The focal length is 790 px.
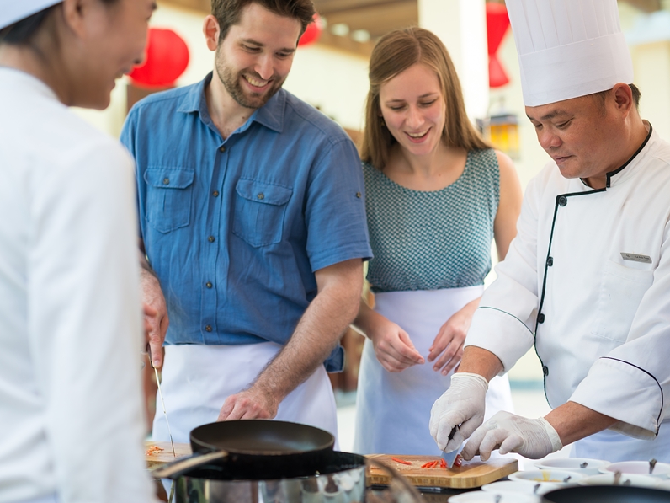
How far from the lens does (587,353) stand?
6.20ft

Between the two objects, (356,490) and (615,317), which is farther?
(615,317)

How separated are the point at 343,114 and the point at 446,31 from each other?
310 centimetres

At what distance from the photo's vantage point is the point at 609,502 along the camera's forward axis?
111 cm

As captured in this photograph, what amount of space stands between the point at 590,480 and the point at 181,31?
19.5 ft

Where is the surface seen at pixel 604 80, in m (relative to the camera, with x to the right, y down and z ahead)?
(0.65, -0.41, 1.90)

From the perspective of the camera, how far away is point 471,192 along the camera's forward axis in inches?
99.0

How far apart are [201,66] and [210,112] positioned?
4.84 m

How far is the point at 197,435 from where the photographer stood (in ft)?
4.19

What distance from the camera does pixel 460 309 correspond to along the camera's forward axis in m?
2.46

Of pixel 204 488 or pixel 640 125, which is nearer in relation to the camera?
pixel 204 488

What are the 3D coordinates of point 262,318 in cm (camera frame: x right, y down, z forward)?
(-19, 17, 206)

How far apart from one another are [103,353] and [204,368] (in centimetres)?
127

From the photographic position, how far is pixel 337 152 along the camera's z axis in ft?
7.01

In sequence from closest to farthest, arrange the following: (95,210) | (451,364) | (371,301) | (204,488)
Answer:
(95,210), (204,488), (451,364), (371,301)

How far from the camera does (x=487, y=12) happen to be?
526 cm

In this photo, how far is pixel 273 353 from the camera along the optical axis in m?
2.09

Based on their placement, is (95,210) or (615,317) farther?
(615,317)

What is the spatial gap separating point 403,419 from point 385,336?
31 centimetres

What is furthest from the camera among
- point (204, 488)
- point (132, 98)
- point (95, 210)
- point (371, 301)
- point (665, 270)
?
point (132, 98)

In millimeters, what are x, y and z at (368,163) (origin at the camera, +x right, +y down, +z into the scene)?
(108, -286, 2587)

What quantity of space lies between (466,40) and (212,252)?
12.5ft

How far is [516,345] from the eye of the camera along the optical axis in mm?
2031
